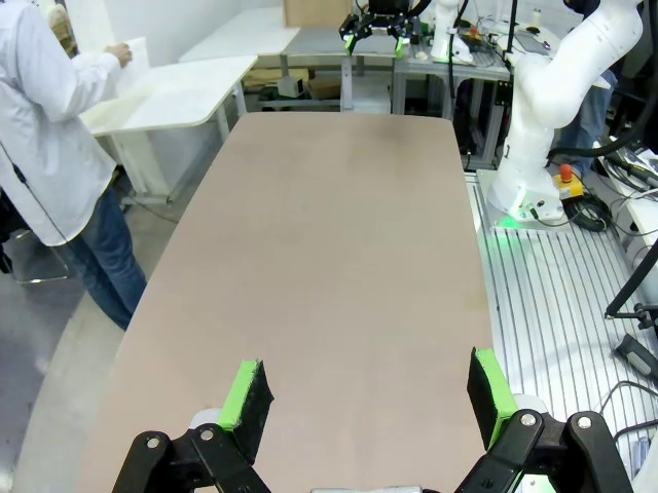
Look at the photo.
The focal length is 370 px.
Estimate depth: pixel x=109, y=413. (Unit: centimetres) 47
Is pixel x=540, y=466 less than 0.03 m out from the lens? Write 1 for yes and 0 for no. 0
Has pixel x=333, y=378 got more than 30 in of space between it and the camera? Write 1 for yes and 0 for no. 0
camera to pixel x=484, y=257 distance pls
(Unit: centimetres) 81
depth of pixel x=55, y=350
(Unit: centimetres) 152
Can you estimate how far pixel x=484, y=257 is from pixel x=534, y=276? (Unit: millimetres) 127
